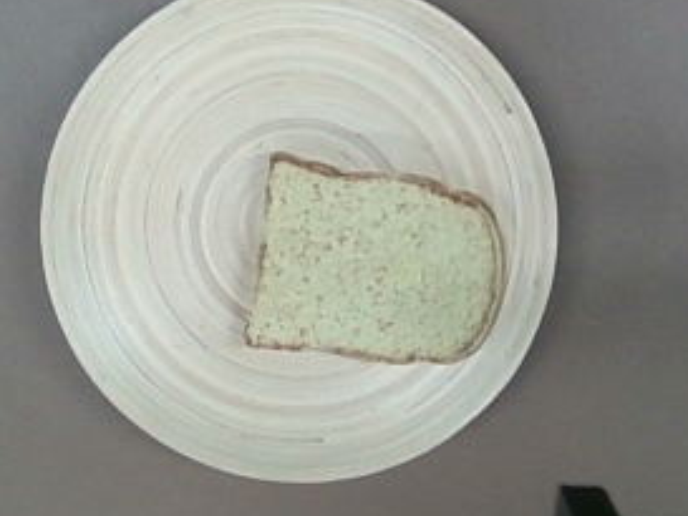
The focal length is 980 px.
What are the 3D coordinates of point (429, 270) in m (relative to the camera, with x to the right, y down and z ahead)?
(0.050, 0.006, 0.579)

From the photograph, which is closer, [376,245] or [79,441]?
[376,245]

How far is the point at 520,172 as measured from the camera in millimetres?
570

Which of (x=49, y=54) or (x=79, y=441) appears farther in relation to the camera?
(x=79, y=441)

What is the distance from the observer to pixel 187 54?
565mm

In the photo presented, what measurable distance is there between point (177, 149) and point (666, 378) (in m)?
0.341

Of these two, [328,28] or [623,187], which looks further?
[623,187]

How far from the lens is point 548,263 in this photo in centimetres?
57.6

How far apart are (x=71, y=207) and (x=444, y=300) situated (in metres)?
0.227

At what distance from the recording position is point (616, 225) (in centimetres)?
61.7

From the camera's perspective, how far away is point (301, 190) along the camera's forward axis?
0.584 meters

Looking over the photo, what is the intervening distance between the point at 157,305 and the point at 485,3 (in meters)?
0.274

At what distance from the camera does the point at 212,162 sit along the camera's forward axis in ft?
1.954

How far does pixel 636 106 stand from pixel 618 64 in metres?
0.029

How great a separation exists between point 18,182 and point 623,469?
427 mm

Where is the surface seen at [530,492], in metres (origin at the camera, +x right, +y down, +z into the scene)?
(0.120, 0.150, 0.647)

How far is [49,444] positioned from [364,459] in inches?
8.09

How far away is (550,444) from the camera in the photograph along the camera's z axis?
0.642 meters

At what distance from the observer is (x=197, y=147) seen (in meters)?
0.591

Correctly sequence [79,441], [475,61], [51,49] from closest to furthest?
1. [475,61]
2. [51,49]
3. [79,441]

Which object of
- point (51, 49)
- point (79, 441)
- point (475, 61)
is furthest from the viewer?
point (79, 441)

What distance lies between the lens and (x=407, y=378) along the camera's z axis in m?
0.598

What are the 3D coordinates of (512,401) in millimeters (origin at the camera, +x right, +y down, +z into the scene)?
(108, 91, 638)
